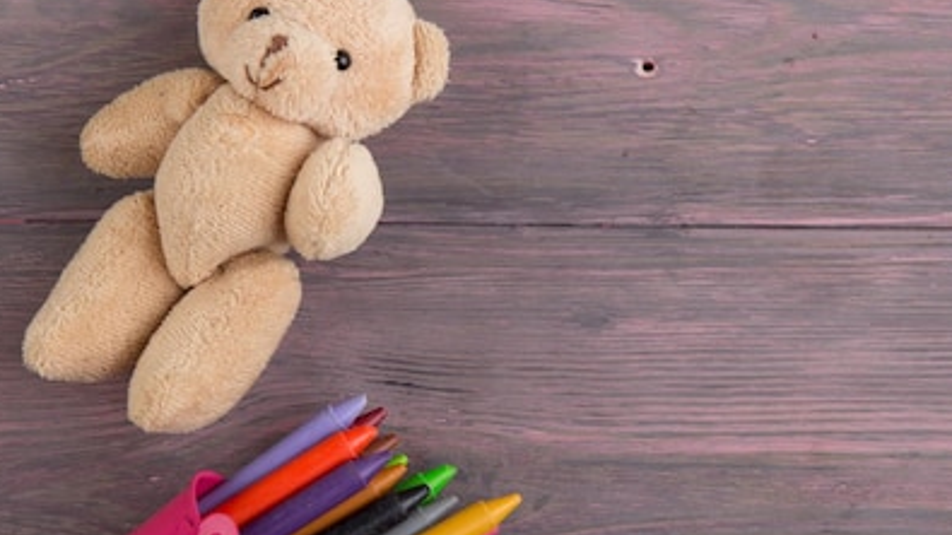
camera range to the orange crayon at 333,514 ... 64 cm
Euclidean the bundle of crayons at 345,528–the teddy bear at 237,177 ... 10 cm
